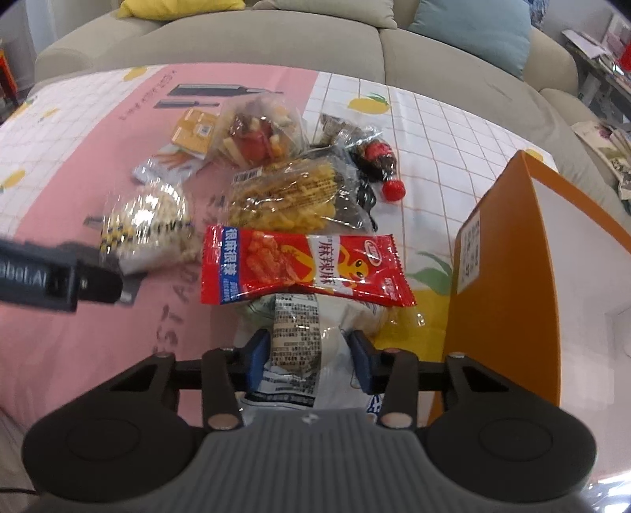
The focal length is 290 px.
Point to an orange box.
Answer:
[509, 284]

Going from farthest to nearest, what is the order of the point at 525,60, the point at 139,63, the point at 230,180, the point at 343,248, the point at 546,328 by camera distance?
the point at 525,60 → the point at 139,63 → the point at 230,180 → the point at 343,248 → the point at 546,328

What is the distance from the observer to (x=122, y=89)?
362mm

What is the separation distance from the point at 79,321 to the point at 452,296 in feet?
0.99

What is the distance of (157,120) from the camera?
12.20 inches

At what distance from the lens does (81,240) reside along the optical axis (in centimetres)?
21.2

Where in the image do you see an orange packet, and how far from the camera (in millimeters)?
[195,132], 245 millimeters

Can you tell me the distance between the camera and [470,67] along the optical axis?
0.58 metres

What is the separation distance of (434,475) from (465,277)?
200 millimetres

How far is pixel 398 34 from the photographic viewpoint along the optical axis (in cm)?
65.2

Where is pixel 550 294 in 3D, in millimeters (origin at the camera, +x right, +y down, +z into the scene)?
(111, 13, 104)

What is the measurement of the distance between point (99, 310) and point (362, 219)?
21.7cm

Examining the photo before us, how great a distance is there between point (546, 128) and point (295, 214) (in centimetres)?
72.3

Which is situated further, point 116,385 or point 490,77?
point 490,77

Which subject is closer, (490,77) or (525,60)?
(490,77)

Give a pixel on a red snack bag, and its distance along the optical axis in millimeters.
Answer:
(304, 268), 176 millimeters

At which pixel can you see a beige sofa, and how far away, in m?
(316, 43), 0.503 m

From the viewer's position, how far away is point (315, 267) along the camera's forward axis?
177 millimetres

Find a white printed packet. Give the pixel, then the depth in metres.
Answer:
(302, 337), 0.128 metres

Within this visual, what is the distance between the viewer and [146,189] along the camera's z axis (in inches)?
8.73

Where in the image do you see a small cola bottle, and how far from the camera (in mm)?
(381,158), 274 mm

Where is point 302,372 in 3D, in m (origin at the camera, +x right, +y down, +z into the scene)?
(-0.004, 0.046, 0.124)

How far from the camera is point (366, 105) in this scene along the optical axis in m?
0.38
